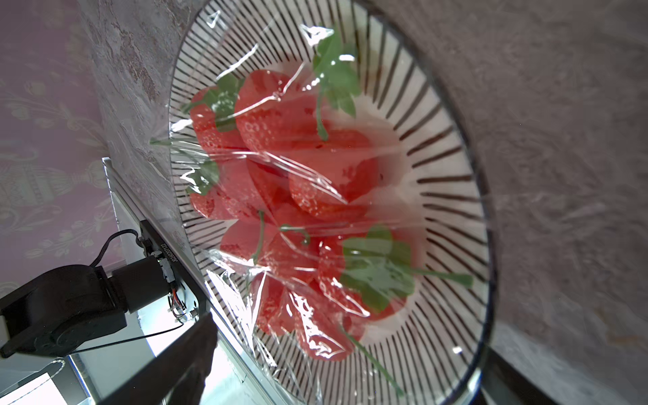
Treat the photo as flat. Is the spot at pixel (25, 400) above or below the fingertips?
below
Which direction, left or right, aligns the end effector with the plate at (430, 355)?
right
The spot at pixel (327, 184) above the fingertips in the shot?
yes
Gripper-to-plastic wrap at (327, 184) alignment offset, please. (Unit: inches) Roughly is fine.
right by 0, up by 2
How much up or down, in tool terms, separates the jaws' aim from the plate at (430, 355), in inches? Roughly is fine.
down by 1
